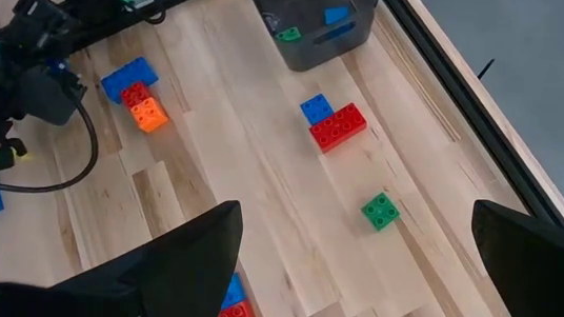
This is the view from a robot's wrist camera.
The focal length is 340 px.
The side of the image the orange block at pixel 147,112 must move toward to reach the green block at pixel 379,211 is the right.
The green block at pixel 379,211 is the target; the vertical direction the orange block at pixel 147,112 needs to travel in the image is down.
